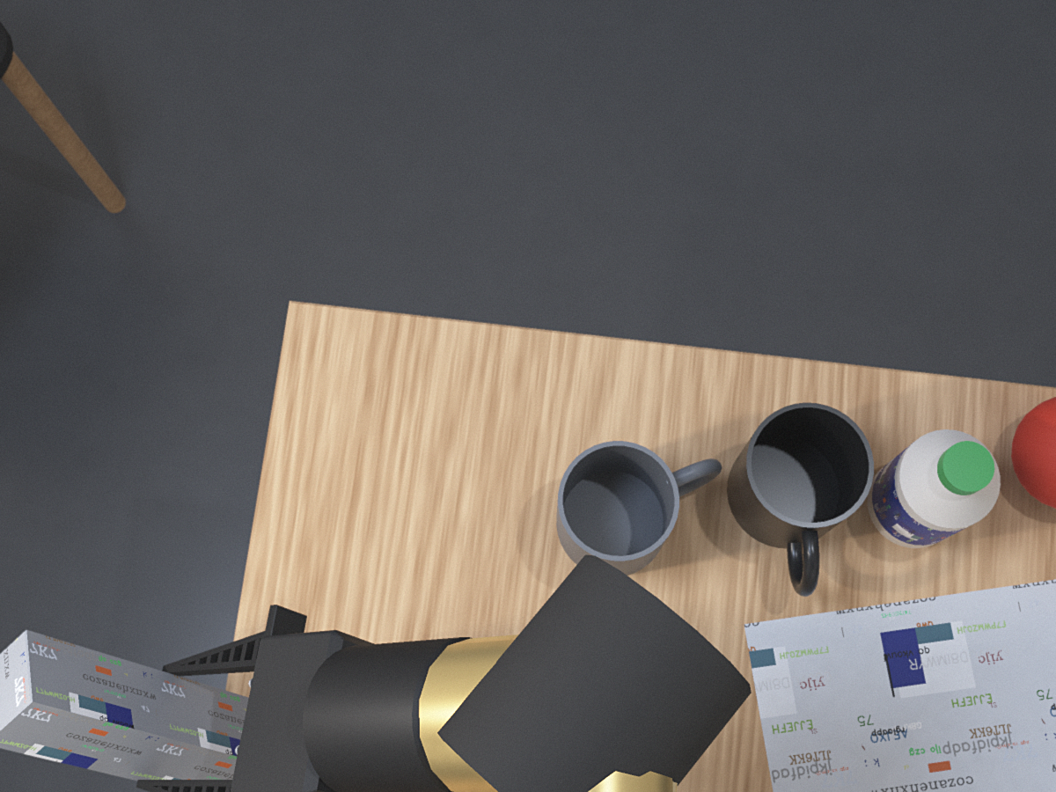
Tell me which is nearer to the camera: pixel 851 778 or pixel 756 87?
pixel 851 778

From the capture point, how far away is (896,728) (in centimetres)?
94.7

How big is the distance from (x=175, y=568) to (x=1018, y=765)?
3.858 ft

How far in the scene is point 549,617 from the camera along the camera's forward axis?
609mm

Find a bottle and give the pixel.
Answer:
(934, 489)

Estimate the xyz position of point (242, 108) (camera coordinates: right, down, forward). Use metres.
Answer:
(-0.386, -0.388, 1.985)

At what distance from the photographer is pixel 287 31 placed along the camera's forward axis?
6.599ft

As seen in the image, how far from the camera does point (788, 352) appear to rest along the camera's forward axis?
1900 millimetres

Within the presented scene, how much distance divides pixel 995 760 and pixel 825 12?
1315mm

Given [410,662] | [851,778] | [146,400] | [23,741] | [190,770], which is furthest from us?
[146,400]

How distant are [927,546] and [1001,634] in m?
0.074

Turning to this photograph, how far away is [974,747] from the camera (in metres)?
0.944

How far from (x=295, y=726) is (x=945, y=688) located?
1.492 ft

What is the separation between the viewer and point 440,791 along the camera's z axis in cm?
65.0

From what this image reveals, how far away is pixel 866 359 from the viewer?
189.7 cm

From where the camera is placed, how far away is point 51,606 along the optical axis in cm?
183.2

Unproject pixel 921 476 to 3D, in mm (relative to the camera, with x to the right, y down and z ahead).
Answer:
(235, 48, 878)

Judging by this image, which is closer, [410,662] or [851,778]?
[410,662]
